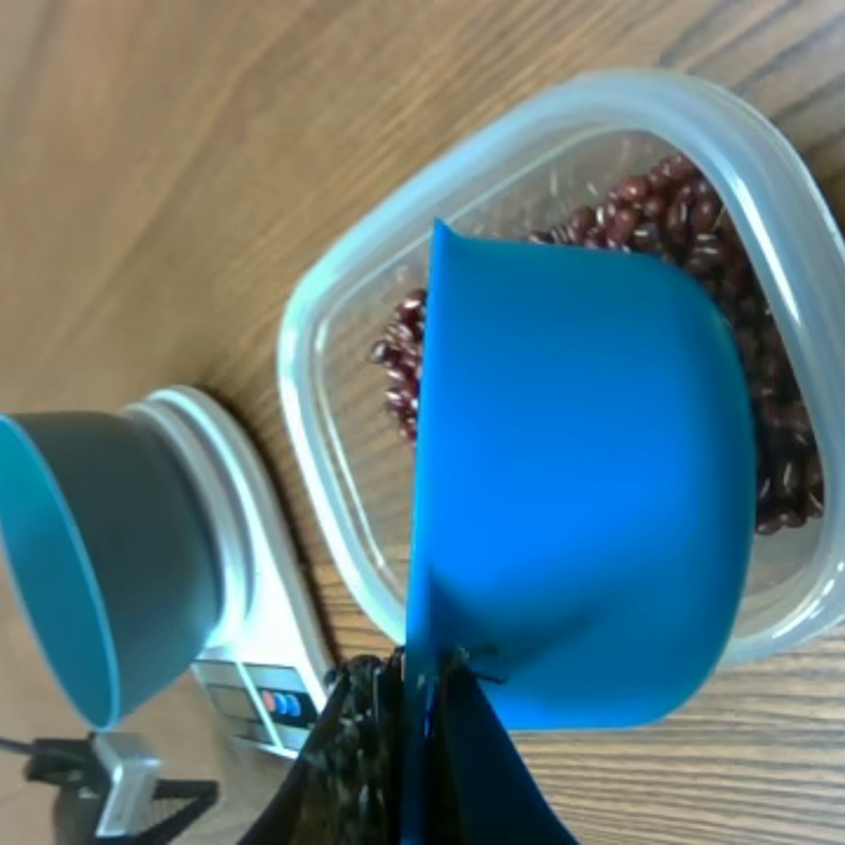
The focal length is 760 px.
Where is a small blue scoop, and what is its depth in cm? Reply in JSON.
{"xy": [583, 480], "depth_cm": 10.3}
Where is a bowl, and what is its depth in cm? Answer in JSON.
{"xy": [97, 515], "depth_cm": 32.9}
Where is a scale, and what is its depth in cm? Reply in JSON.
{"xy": [259, 667], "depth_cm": 41.9}
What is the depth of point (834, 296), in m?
0.118
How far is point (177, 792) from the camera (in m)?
0.506
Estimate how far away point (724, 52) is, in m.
0.188
